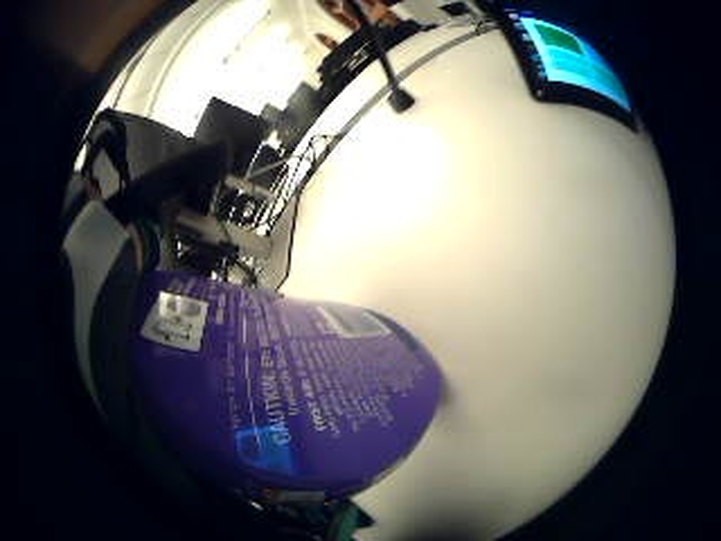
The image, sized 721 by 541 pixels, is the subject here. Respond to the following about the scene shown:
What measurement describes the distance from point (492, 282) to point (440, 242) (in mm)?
38

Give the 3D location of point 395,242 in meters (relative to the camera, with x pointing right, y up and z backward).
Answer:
(0.021, 0.013, -0.121)

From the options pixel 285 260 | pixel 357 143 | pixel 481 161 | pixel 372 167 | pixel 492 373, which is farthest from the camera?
pixel 285 260

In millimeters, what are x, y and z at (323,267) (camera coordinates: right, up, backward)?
(-48, -7, -187)

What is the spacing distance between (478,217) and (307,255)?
209 millimetres

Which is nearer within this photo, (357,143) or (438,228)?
(438,228)

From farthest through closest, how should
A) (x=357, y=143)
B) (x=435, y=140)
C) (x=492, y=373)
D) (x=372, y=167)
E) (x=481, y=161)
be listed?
(x=357, y=143) > (x=372, y=167) > (x=435, y=140) > (x=481, y=161) > (x=492, y=373)

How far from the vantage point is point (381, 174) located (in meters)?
0.159

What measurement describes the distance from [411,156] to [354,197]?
0.246 feet

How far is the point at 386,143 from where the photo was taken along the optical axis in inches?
6.79

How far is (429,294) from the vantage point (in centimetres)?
9.2

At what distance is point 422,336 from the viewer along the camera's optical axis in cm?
8.7

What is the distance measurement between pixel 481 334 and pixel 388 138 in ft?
0.688

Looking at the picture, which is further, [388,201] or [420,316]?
[388,201]

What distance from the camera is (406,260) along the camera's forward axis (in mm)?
110

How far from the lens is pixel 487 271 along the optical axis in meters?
0.072

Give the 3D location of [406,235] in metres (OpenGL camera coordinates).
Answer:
(0.028, 0.017, -0.116)

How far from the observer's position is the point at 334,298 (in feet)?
0.512

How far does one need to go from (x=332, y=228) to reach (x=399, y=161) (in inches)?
4.20

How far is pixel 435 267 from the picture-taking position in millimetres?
93

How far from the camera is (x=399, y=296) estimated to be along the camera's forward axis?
0.105 metres

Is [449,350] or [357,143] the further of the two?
[357,143]

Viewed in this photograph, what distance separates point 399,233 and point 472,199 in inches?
2.11
